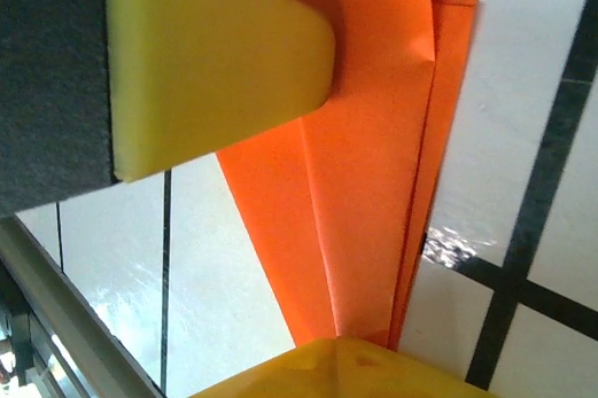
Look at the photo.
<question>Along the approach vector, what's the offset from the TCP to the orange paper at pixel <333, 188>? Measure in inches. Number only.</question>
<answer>0.4</answer>
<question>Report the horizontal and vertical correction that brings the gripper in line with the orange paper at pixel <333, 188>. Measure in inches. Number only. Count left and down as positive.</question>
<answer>+0.0, -1.4</answer>
